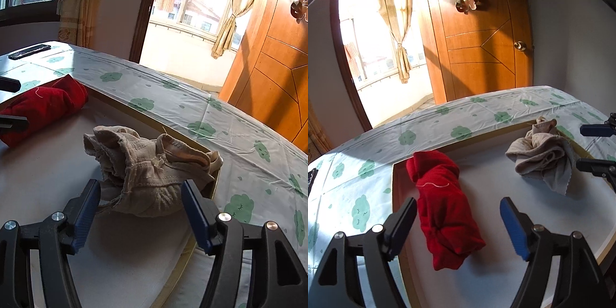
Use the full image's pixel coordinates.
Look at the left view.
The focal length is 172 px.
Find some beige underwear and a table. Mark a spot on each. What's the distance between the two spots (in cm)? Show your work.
Beige underwear: at (151, 172), depth ≈ 13.3 cm
Table: at (264, 169), depth ≈ 23.6 cm
Offset across the image ≈ 20.6 cm
Depth offset = 23.6 - 13.3 = 10.3 cm
Total distance = √(offset across the image² + depth offset²) = √(20.6² + 10.3²) = 23.0 cm
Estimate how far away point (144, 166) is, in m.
0.130
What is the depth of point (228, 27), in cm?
182.6
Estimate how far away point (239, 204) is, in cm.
17.8
